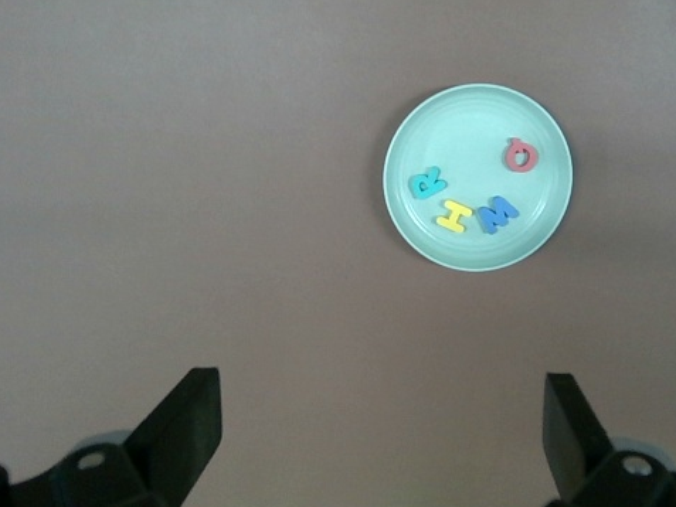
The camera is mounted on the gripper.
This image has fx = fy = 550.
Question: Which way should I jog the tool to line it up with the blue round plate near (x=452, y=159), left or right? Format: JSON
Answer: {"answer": "right"}

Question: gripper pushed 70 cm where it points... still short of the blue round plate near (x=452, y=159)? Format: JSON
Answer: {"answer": false}

